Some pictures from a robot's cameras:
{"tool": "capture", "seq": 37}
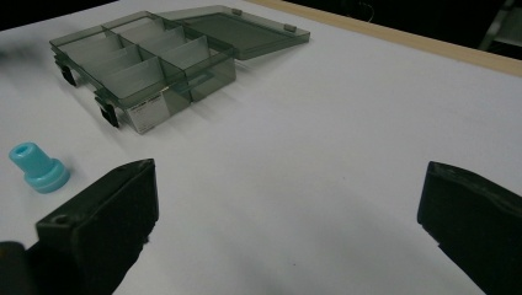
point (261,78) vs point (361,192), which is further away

Point (261,78).

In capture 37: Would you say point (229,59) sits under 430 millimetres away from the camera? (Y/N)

Y.

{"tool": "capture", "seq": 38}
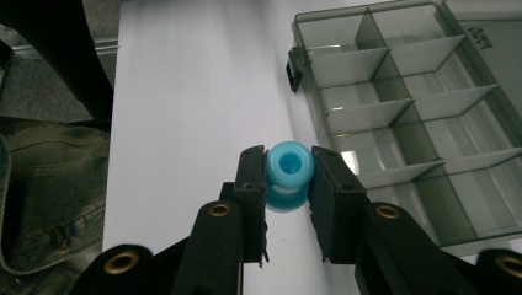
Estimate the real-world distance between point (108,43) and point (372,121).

About 1319 millimetres.

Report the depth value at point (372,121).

About 208 millimetres.

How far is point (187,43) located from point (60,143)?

About 208 millimetres.

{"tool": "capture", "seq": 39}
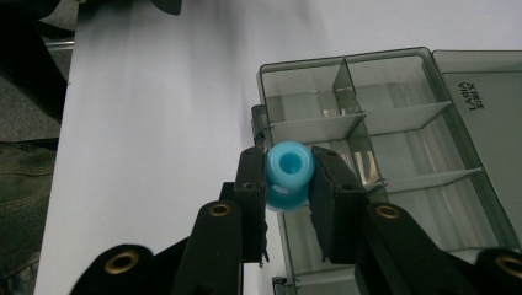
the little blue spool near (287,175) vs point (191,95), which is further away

Point (191,95).

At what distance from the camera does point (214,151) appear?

About 216 millimetres.

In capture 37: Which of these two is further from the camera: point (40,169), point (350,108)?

Point (350,108).

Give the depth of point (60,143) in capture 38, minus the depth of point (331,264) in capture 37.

168 millimetres.

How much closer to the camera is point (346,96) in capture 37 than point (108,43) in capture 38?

905 millimetres.

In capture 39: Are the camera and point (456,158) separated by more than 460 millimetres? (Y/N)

N.

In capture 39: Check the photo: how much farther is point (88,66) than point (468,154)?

About 74 millimetres.

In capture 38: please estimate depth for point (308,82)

About 208 millimetres.

